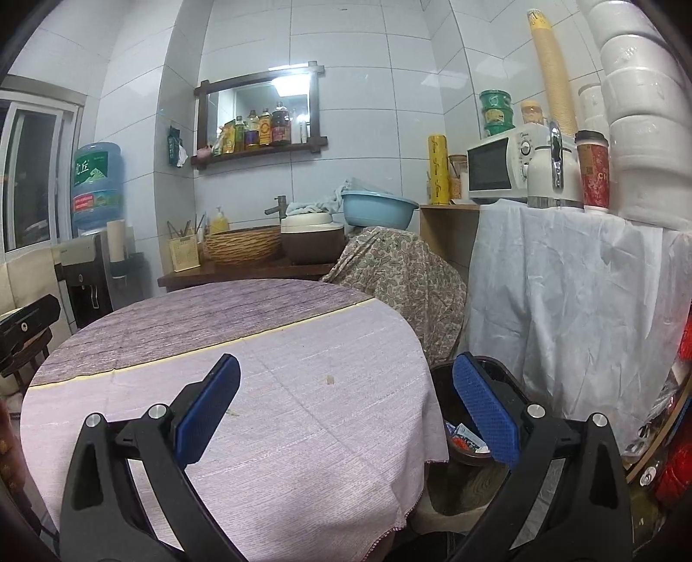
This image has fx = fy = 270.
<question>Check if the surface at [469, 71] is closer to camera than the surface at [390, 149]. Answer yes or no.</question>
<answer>Yes</answer>
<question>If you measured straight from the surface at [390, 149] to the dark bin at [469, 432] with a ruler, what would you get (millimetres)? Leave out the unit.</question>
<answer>1348</answer>
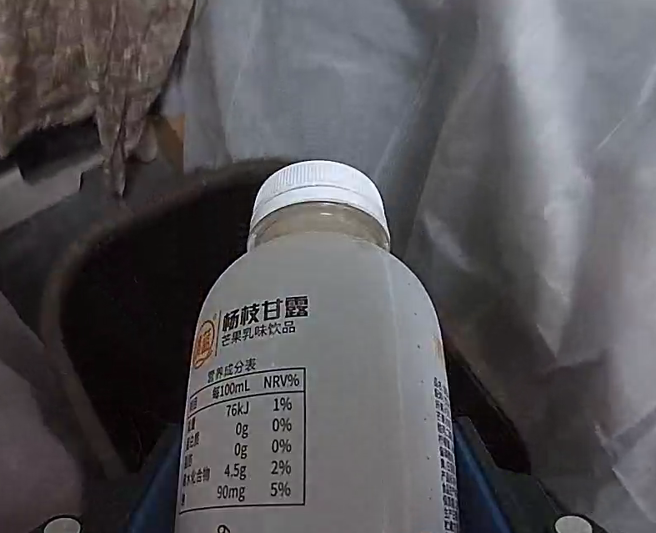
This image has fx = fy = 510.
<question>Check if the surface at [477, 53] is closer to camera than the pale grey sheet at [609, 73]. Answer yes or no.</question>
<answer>No</answer>
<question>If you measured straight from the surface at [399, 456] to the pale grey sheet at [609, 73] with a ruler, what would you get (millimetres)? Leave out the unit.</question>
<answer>226</answer>
